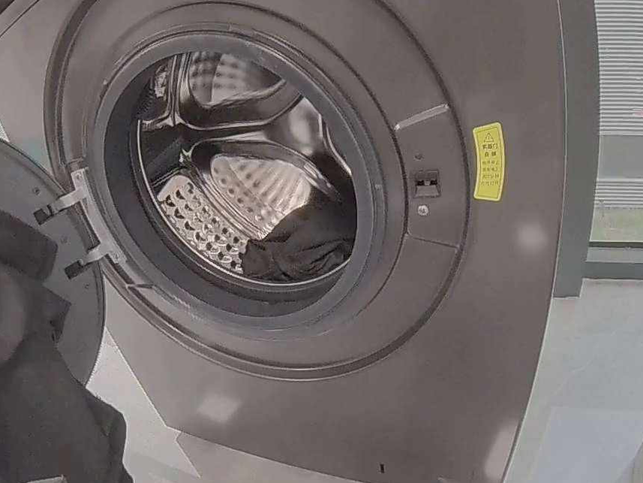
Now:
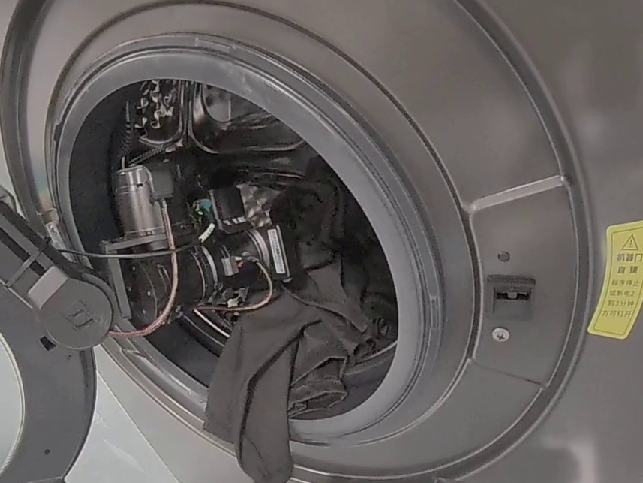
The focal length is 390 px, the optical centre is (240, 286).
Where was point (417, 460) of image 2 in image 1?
[378, 332]
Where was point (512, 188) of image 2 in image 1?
[418, 113]
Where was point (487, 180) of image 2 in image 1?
[405, 110]
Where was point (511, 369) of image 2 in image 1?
[433, 238]
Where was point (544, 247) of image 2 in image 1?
[441, 148]
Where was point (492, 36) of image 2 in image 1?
[401, 28]
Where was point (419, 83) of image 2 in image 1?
[362, 55]
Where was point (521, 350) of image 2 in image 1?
[438, 221]
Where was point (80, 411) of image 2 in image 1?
[94, 337]
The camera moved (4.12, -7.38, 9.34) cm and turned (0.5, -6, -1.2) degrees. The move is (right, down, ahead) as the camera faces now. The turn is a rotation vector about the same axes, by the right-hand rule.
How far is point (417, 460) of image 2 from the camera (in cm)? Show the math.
Match in image 1: (378, 332)
Lens distortion: too large to triangulate
Depth by eye ≈ 25.1 cm
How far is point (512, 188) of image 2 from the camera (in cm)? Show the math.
Match in image 1: (418, 113)
Lens distortion: too large to triangulate
Depth by eye ≈ 12.8 cm
